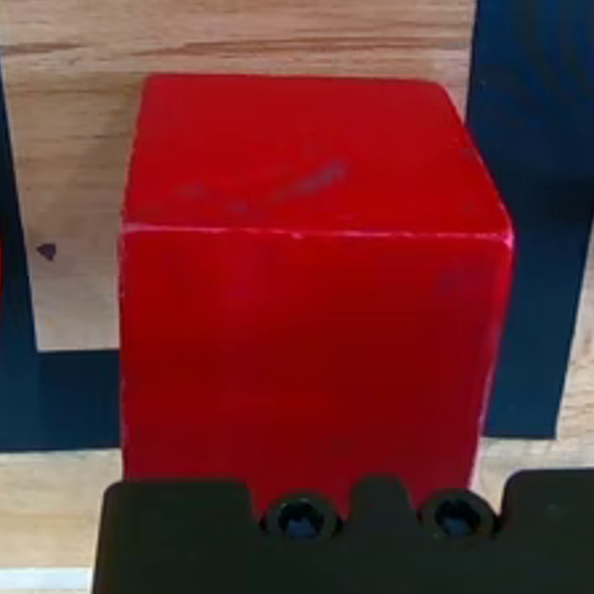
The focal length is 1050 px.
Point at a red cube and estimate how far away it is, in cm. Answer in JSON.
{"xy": [314, 263], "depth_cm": 10.6}
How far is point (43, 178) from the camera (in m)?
0.145
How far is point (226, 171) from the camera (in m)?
0.115
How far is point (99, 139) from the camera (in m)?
0.143
